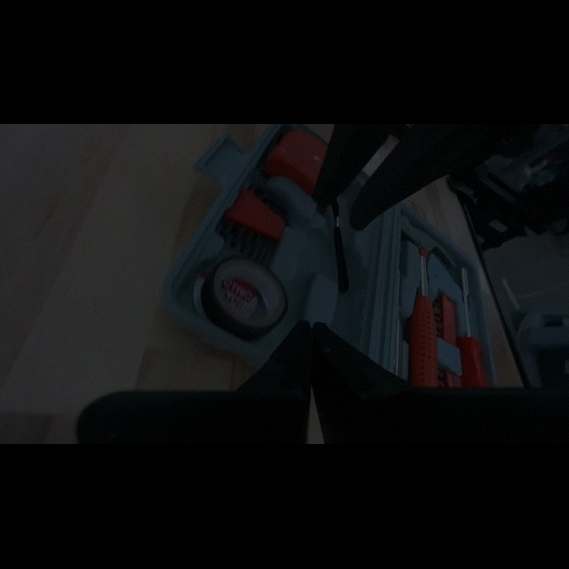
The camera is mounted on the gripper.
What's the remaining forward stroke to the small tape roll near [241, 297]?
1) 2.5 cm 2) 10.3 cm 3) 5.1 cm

3)

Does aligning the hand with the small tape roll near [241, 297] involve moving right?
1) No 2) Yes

1)

